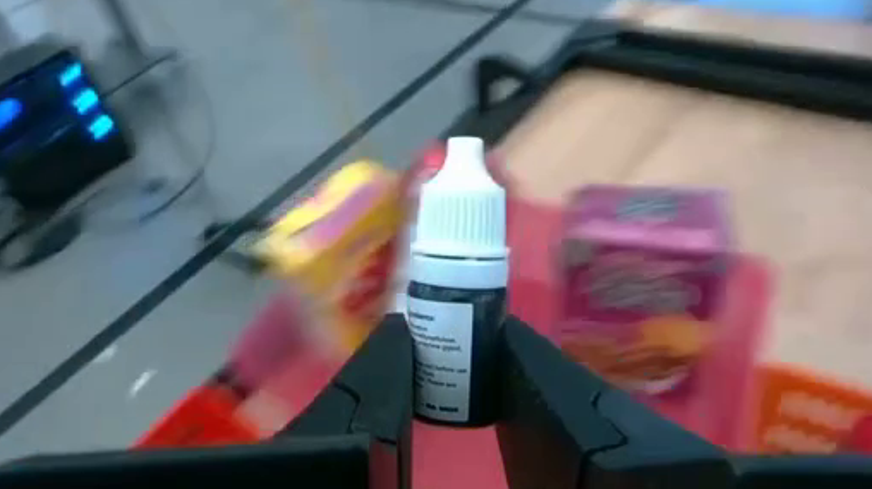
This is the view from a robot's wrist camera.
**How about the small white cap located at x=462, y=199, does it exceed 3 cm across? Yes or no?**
no

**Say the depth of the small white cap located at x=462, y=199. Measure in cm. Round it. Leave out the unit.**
9

